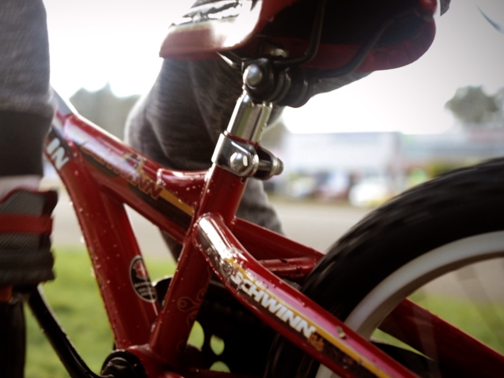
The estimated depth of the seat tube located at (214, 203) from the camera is 35.7 inches.
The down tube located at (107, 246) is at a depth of 40.4 inches.
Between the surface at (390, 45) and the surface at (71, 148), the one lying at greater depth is the surface at (71, 148).
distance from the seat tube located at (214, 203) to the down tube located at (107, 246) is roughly 6.3 inches
